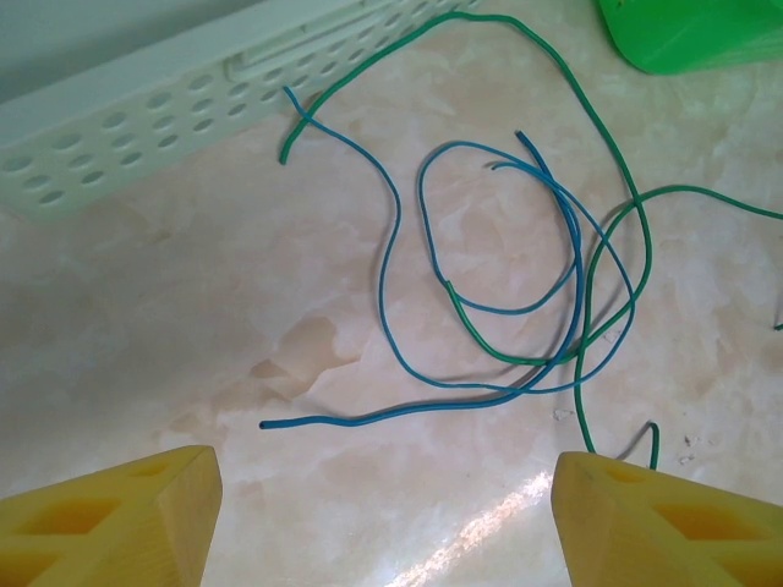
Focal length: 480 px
Which sits nearest the claw tips: the white perforated plastic basket at (115, 88) or the green basket at (662, 36)?
Answer:
the white perforated plastic basket
